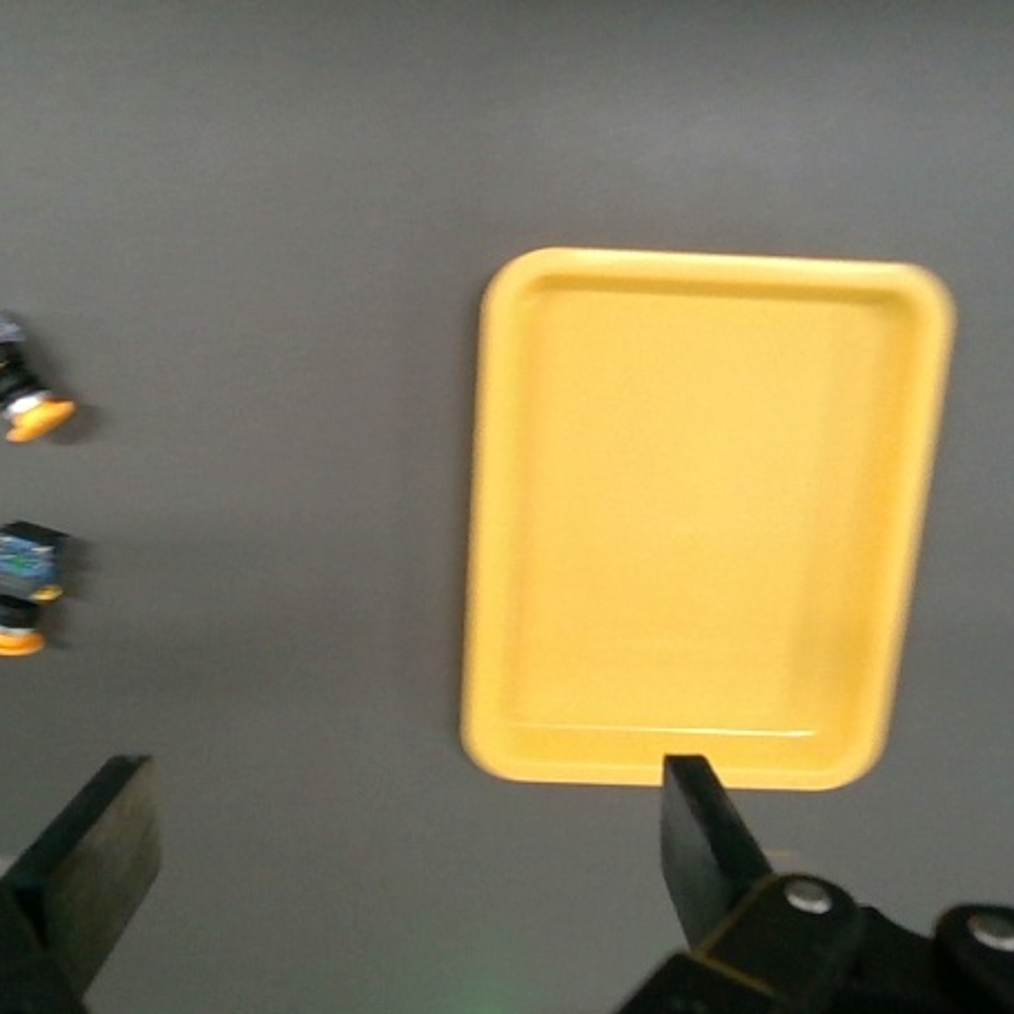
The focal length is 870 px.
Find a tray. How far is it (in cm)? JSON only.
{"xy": [703, 451], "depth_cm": 53.0}
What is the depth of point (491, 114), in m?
0.488
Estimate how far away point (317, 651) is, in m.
0.566
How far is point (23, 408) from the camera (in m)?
0.503
